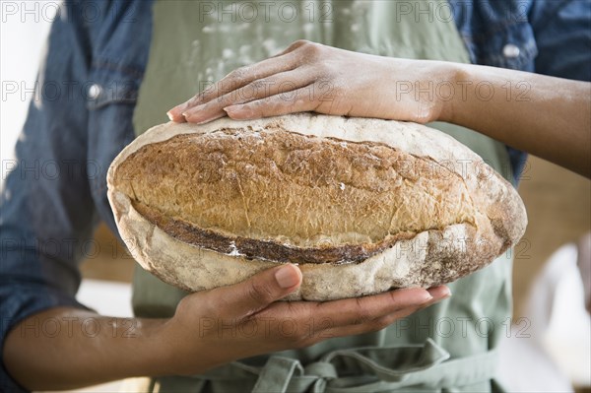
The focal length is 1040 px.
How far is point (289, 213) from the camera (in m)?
0.648
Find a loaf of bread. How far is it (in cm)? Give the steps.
Location: (311, 205)
Endpoints: (110, 196), (524, 214)
Span in the image = √((524 − 110)² + (214 − 196)²) = 414 px
True span ≈ 26.5 cm
Depth = focal length × true span / span in the image = 1040 × 26.5 / 414 = 66.6 cm
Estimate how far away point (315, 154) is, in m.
0.663
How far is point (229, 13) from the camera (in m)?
0.802
